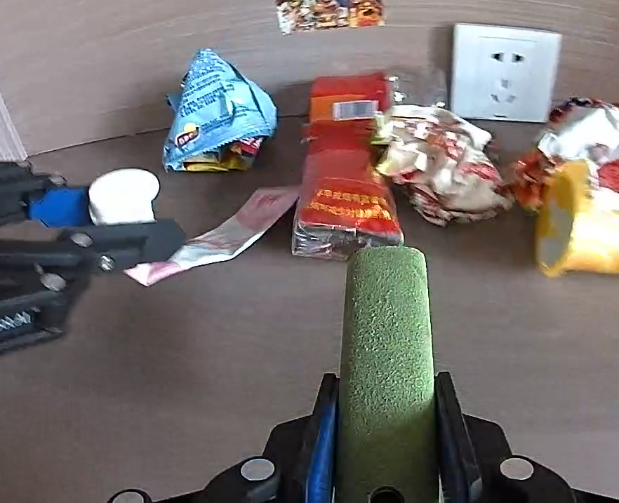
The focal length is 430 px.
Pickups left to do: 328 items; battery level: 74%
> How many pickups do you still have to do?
328 items
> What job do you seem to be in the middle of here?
Possibly clearing up litter
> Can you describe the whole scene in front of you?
Crumpled wrappers and empty packaging are spread along the back of a brownish surface, including a blue bag, a red packet and a yellow container on its side. A white power socket sits behind them. A green rough-surfaced piece is at the bottom between black gripper parts, and another black arm with a white rounded tip reaches in from the left.
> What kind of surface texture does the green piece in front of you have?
Rough and speckled
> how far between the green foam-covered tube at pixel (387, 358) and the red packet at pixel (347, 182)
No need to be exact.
About 14cm
